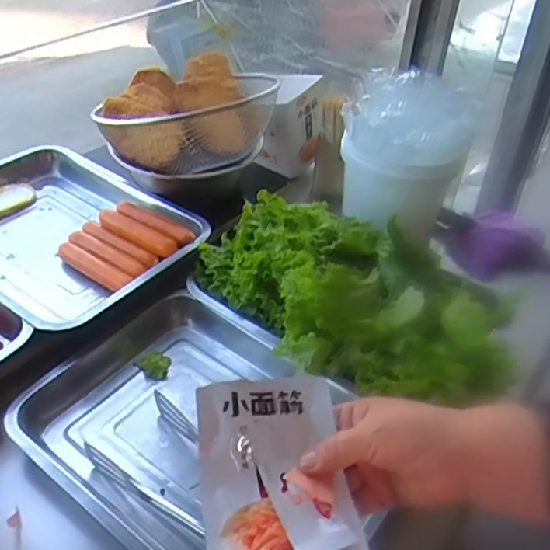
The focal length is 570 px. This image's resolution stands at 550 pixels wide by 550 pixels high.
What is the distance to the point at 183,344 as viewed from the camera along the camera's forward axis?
68.7cm

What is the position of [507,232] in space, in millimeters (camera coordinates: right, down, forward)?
(349, -63, 860)

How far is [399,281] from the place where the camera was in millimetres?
695

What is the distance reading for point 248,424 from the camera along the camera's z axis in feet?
1.311

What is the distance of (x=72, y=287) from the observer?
0.709m

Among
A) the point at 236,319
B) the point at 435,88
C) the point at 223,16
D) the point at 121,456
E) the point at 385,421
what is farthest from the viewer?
the point at 223,16

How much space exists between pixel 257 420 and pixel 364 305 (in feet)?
0.929

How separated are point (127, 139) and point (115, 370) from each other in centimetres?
30.5

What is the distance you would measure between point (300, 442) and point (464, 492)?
4.45 inches

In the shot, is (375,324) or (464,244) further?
(464,244)

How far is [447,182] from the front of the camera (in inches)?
30.70

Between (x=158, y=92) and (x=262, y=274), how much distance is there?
1.159 feet

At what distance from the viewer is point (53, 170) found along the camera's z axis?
870 mm

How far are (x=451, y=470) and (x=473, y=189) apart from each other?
93.29 inches

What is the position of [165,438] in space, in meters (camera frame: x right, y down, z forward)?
(-0.113, 0.168, 0.588)

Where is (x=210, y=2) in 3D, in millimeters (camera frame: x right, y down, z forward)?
(-111, -471, 992)

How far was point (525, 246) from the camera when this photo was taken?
860 mm

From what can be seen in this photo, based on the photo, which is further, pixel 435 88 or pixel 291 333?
pixel 435 88

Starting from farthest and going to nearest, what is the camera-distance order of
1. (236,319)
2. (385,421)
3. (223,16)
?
(223,16) → (236,319) → (385,421)

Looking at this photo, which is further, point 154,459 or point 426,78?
point 426,78

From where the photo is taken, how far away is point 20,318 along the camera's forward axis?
1.983ft

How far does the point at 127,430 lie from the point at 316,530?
0.949ft

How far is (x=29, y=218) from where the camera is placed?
0.794 meters
